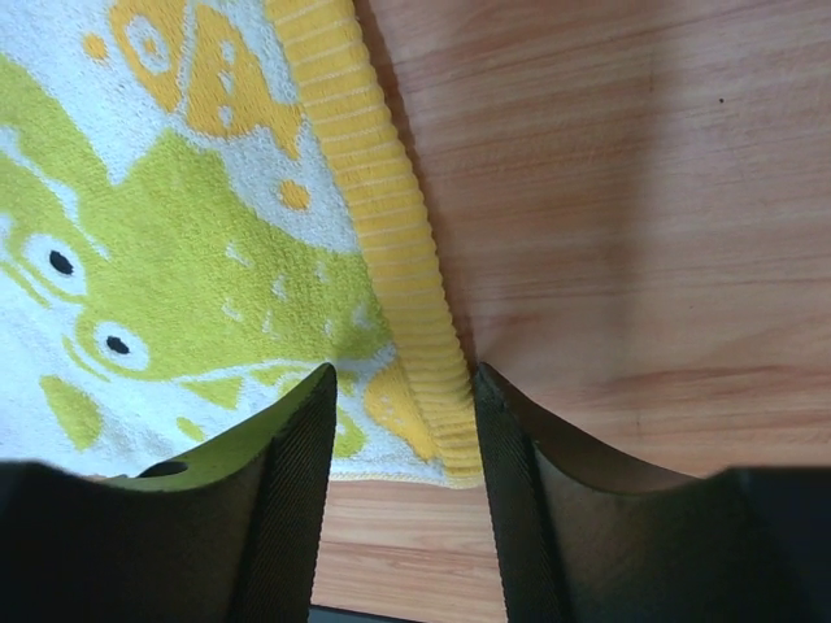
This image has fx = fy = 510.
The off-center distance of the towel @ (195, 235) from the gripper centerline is 5.9 cm to the left.
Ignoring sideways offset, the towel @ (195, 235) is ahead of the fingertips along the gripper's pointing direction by 2.5 cm.
